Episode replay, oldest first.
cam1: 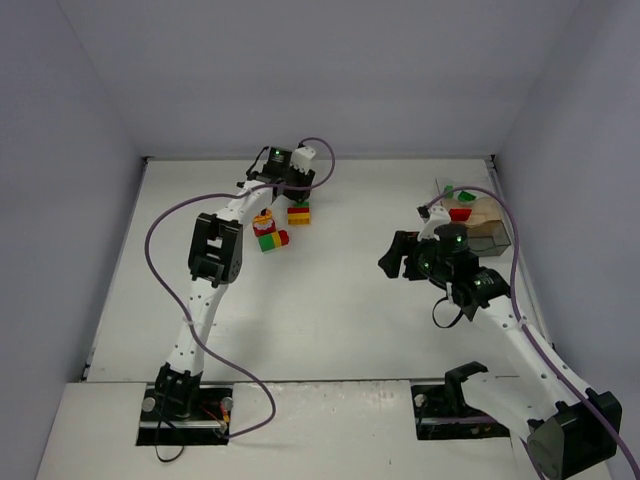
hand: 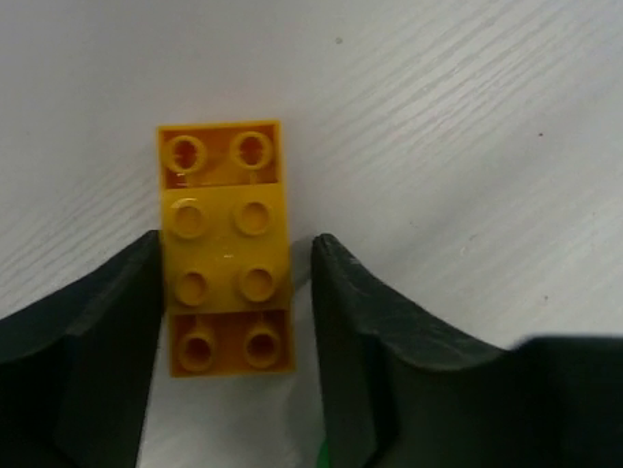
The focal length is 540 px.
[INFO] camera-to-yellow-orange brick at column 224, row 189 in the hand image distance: 131 millimeters.
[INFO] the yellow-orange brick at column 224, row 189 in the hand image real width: 31 millimeters.
